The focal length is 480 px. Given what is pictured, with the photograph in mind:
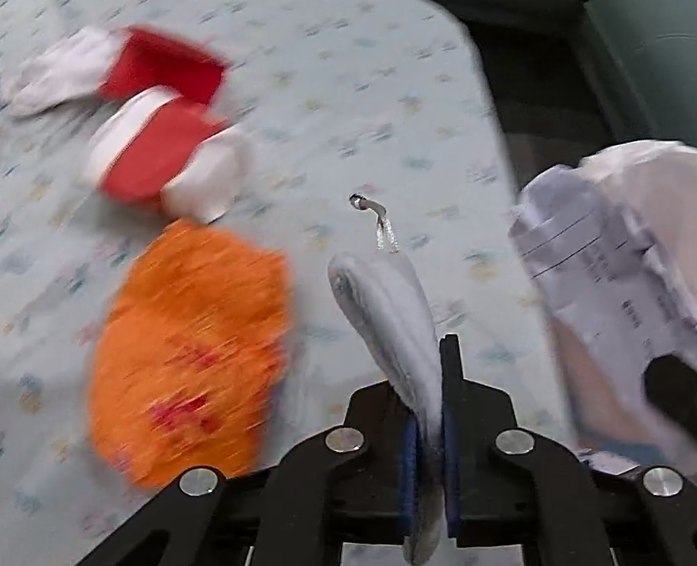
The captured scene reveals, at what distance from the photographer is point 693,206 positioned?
0.350 m

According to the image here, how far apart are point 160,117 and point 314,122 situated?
10.8cm

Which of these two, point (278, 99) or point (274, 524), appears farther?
point (278, 99)

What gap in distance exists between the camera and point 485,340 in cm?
25.7

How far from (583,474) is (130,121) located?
0.931 feet

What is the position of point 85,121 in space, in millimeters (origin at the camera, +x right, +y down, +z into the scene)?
(-197, -108, 294)

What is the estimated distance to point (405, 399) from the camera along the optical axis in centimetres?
9.5

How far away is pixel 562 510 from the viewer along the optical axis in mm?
61

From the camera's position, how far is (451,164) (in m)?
0.312

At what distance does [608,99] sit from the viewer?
2.461ft

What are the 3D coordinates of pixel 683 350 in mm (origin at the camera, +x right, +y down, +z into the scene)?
(110, 26, 129)

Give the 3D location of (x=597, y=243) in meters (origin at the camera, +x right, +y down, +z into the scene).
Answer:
(0.085, -0.012, 0.148)

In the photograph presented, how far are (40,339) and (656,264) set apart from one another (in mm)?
293

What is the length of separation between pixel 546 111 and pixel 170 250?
1044 millimetres

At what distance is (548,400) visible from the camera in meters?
0.244

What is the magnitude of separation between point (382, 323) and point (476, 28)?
1.249 metres

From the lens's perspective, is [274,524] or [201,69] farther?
[201,69]

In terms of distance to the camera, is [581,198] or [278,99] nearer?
[581,198]

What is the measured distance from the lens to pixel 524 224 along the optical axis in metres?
0.168

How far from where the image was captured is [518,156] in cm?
93.2

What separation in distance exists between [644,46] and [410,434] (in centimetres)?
81.8

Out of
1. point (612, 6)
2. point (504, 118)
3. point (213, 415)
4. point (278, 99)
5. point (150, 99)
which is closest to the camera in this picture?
point (213, 415)

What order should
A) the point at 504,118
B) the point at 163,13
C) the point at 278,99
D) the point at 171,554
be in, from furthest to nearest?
the point at 504,118 > the point at 163,13 > the point at 278,99 > the point at 171,554
